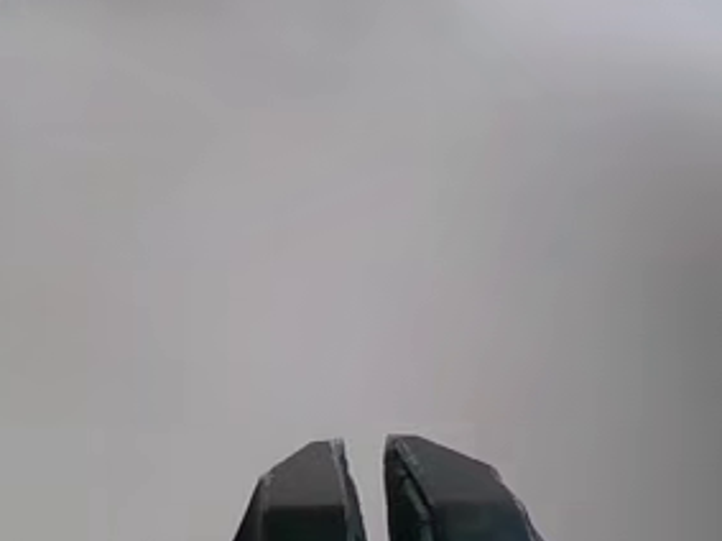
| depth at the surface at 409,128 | 21 centimetres |
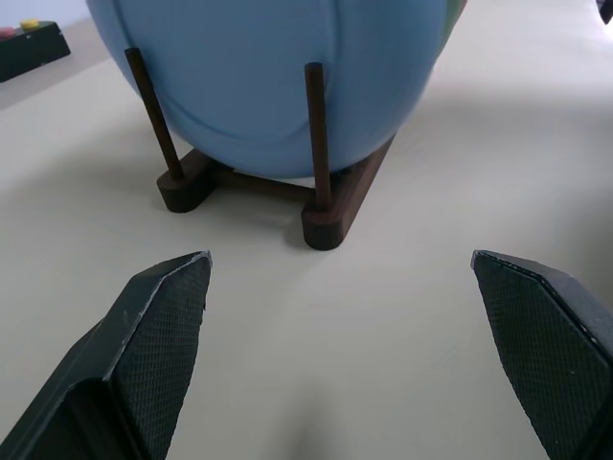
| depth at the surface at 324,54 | 16 centimetres |
